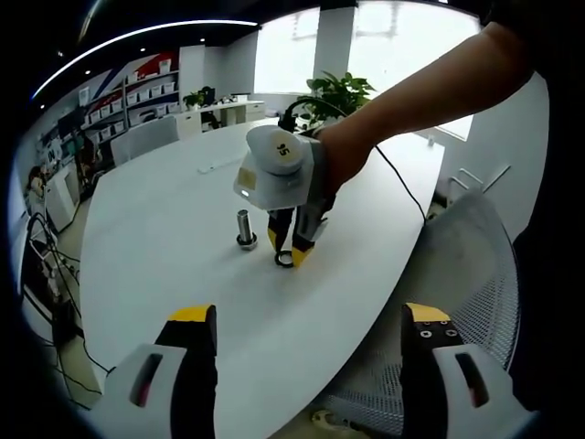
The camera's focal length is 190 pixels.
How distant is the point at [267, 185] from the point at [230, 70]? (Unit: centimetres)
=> ~474.7 cm
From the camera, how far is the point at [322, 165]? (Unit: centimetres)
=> ~18.3 cm
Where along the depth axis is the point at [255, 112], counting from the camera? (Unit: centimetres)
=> ~270.6 cm
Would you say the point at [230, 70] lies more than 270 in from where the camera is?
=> No
